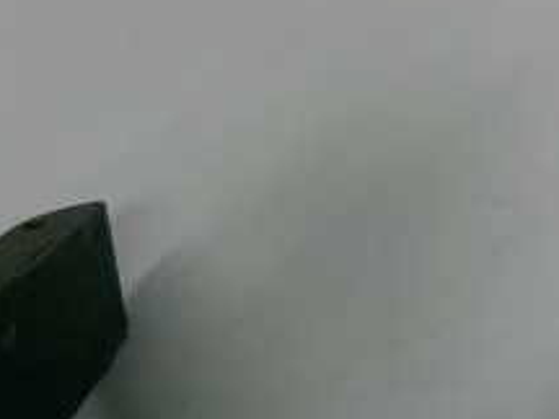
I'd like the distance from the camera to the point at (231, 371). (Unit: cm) 9.4 centimetres from the camera.
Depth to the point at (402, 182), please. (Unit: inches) 4.1 inches from the camera.
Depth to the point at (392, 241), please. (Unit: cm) The camera is 10.0 centimetres from the point at (392, 241).
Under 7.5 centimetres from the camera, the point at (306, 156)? No
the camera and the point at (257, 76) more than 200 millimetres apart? No
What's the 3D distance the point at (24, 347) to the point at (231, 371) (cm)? roughly 3.7 centimetres
